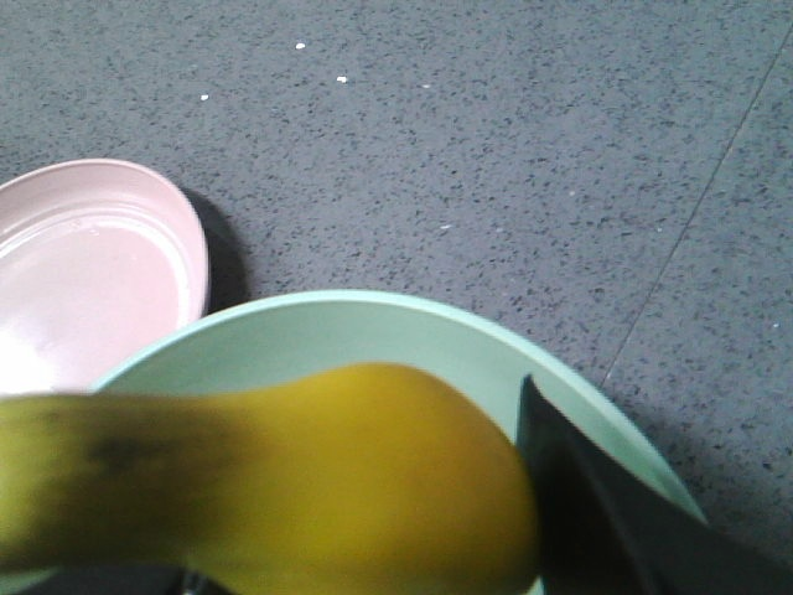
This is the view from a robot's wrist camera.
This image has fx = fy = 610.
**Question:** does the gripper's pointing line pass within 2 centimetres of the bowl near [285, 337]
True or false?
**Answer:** false

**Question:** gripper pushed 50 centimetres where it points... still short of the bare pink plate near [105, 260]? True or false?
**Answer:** false

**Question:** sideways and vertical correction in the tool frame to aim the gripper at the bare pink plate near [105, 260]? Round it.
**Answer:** left 15 centimetres, down 3 centimetres

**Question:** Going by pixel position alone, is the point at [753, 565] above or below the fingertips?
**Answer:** below

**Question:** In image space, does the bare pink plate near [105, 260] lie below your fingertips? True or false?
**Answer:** false

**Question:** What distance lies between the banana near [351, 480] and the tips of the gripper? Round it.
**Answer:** 5 centimetres

